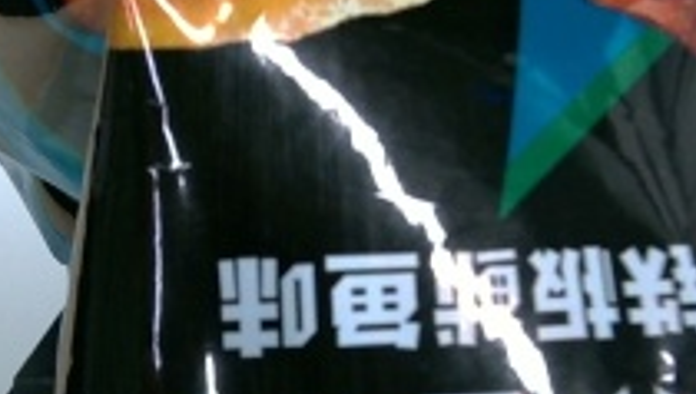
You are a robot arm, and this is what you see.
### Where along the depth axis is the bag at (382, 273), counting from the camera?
2.4 inches

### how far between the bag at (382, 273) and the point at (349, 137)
0.5 inches

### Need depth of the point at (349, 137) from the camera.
2.5 inches

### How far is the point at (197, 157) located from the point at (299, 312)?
0.6 inches

